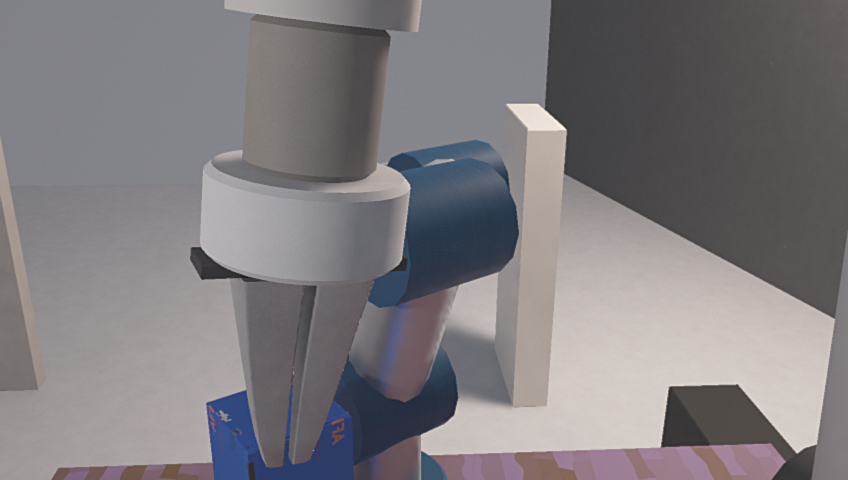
Question: Find the real distance, not the image one, between pixel (800, 125) and pixel (163, 208). (Unit: metres) Use a full sentence.
Answer: Measured point to point, pixel (800, 125) and pixel (163, 208) are 3.37 meters apart.

Question: How far off is pixel (462, 394) from pixel (121, 334) in metres? Use a full sentence.
Answer: Taking depth into account, pixel (121, 334) and pixel (462, 394) are 1.38 meters apart.

Question: is pixel (1, 162) closer than 4 meters to the camera
True or false?
Answer: True

